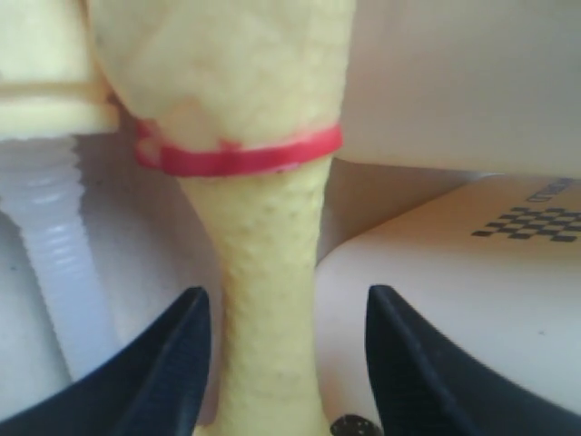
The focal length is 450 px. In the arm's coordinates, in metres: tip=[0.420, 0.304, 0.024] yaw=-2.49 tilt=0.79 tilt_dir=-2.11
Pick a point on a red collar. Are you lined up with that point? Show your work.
Red collar: pixel (238, 155)
Spot straight below the gripper: (287, 318)
Offset right in the image ≈ -0.026 m
Offset up in the image ≈ 0.043 m
Image right, in the arm's axes = (cos(yaw), sin(yaw)) = (cos(-2.49), sin(-2.49)) = (-0.795, -0.606)
Image up, in the arm's axes = (-sin(yaw), cos(yaw)) = (0.606, -0.795)
Move = offset right * image right + offset up * image up = -0.026 * (-0.795, -0.606) + 0.043 * (0.606, -0.795) = (0.047, -0.018) m
Target = tip + move = (0.420, 0.304) + (0.047, -0.018) = (0.467, 0.286) m
Length of the move = sqrt(0.047^2 + (-0.018)^2) = 0.050 m
Lined up (within 0.02 m)? 0.050 >= 0.02, so no
